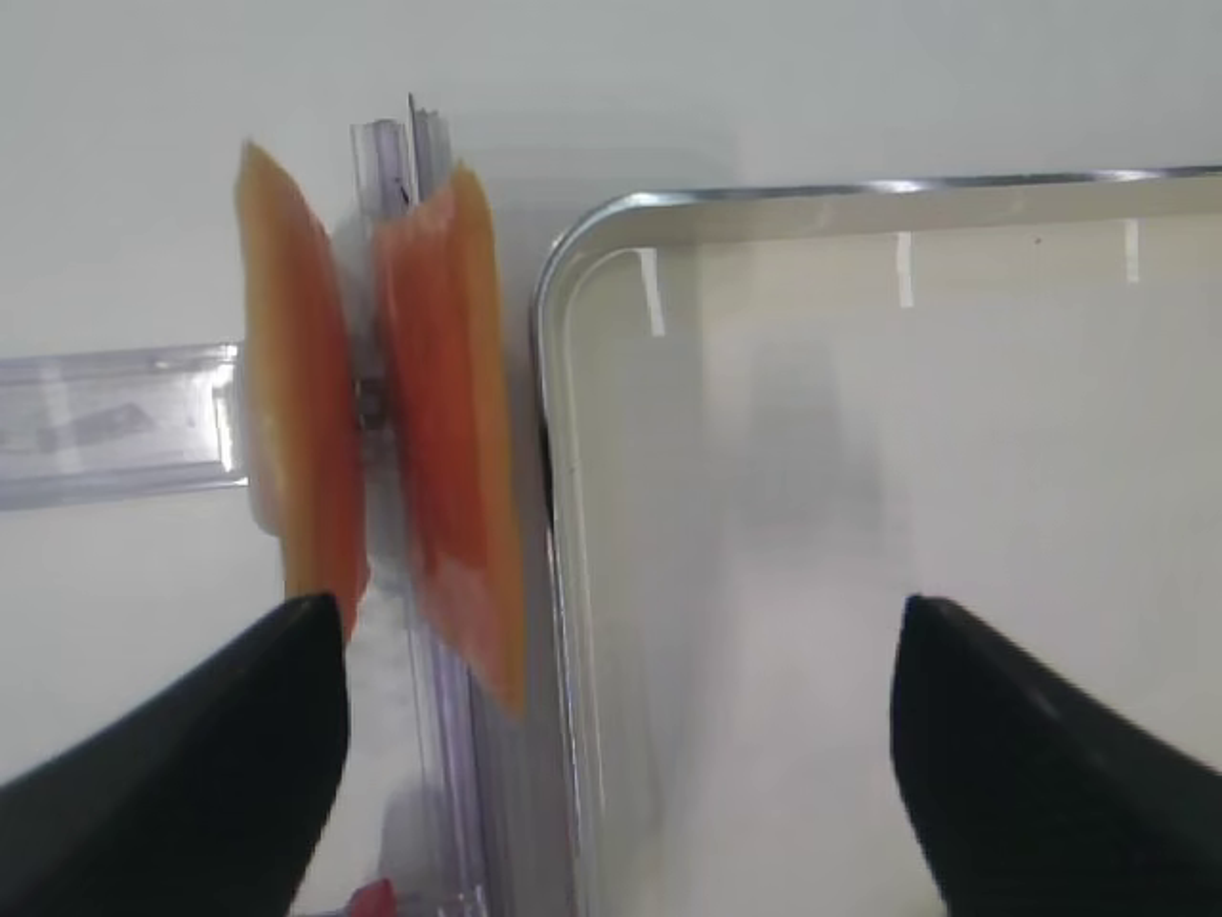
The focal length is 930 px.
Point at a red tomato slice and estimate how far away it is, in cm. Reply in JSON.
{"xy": [440, 291], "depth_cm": 16.3}
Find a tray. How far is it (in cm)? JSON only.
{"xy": [829, 402], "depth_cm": 26.0}
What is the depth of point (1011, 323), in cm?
26.7
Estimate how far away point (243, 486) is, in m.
0.234
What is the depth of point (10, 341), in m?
0.220
